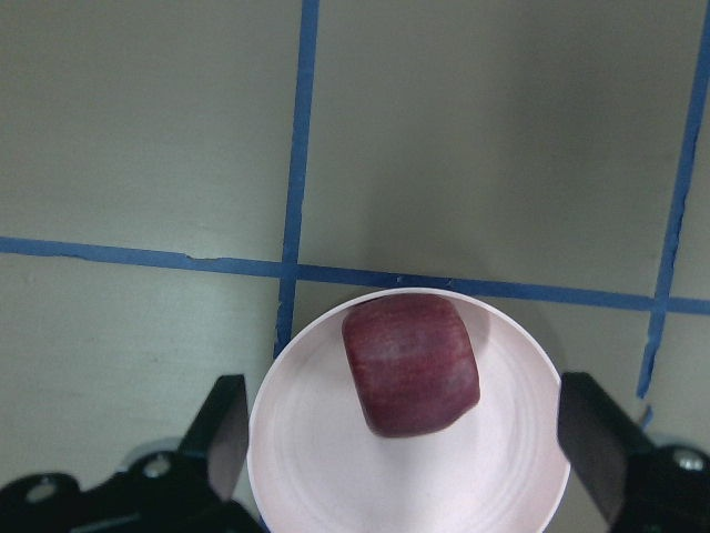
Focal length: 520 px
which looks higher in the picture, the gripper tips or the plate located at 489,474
The gripper tips.

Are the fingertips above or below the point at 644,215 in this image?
Below.

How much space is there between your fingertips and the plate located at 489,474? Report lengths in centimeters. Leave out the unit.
22

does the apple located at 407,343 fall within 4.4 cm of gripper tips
No.

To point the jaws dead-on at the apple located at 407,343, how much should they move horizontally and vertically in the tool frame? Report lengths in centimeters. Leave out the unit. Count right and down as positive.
[1, 2]

